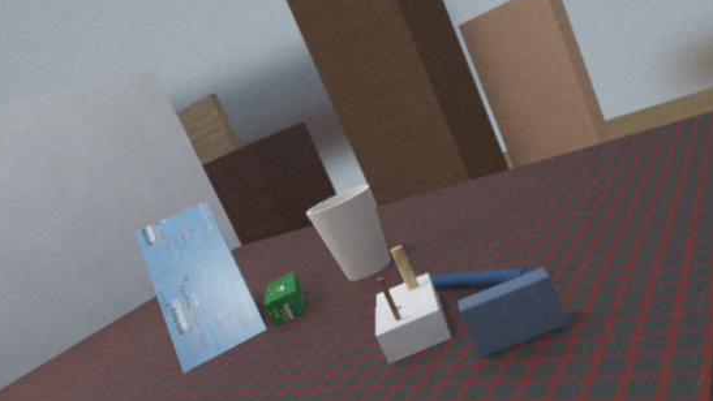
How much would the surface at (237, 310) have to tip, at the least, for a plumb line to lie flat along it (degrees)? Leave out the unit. 47
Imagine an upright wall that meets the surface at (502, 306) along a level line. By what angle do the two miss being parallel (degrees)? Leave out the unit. 0
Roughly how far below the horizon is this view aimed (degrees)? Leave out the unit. 8
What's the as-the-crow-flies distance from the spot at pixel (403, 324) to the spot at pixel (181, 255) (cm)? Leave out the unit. 33.2
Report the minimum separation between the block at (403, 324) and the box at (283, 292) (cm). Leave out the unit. 12.5
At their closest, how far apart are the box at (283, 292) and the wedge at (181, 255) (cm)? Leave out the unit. 0.9
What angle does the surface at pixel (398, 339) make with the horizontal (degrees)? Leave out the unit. 90
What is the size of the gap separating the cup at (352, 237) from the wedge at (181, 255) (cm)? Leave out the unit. 8.8
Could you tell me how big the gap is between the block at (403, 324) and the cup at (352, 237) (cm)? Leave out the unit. 12.6
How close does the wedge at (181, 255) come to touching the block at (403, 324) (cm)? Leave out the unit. 15.6
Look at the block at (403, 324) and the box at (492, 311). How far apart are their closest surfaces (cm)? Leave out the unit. 2.8
